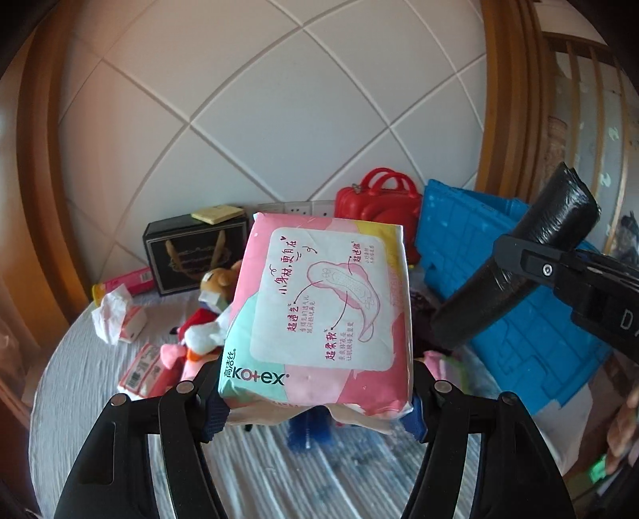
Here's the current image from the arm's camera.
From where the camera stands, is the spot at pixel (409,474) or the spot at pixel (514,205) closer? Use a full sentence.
In the depth comparison of the spot at pixel (409,474) and the spot at pixel (514,205), the closer one is the spot at pixel (409,474).
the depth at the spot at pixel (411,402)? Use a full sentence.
The distance between the lens and the spot at pixel (411,402) is 0.076 m.
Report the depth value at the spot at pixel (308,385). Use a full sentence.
In this image, the depth of the spot at pixel (308,385) is roughly 0.076 m.
